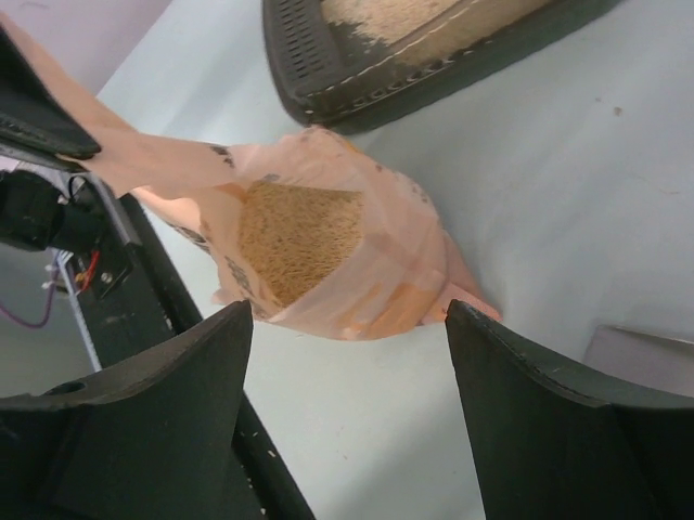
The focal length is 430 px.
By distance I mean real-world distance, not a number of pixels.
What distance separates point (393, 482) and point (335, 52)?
1.298 feet

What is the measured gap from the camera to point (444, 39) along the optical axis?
0.35 m

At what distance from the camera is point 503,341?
10.2cm

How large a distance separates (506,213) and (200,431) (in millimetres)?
329

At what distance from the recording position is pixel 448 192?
39.7 centimetres

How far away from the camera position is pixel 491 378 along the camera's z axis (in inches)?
4.06

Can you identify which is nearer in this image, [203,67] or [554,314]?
[554,314]

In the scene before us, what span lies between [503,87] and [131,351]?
514 mm

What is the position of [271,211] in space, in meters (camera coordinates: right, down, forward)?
(-0.065, -0.042, 0.346)

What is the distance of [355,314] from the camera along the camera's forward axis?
9.83 inches

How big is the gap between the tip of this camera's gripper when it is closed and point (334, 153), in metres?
0.09

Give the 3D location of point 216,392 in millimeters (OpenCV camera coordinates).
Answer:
(-35, 34, 110)

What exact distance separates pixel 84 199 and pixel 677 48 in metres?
0.73

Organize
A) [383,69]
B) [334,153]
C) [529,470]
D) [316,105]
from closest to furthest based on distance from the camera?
[529,470], [334,153], [383,69], [316,105]

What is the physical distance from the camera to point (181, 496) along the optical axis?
0.09 metres

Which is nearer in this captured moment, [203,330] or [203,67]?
[203,330]

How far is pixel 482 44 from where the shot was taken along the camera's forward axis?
1.136ft

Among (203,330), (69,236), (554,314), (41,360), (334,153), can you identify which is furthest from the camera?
(41,360)

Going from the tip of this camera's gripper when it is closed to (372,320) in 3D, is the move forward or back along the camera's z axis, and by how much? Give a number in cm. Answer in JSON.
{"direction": "forward", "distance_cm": 12.0}

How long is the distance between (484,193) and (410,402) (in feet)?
0.64

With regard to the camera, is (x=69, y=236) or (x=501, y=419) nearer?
(x=501, y=419)

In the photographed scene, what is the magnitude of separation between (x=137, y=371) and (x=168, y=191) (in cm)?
11.6

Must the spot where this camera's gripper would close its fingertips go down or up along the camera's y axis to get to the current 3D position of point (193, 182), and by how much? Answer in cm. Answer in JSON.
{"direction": "up", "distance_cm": 5.4}

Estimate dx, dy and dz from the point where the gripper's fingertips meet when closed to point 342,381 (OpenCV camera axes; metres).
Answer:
(-0.008, 0.095, 0.248)

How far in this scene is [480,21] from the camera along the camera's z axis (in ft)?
1.11

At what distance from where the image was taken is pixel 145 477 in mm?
74

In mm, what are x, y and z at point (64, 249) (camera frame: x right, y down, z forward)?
(-387, -18, 566)
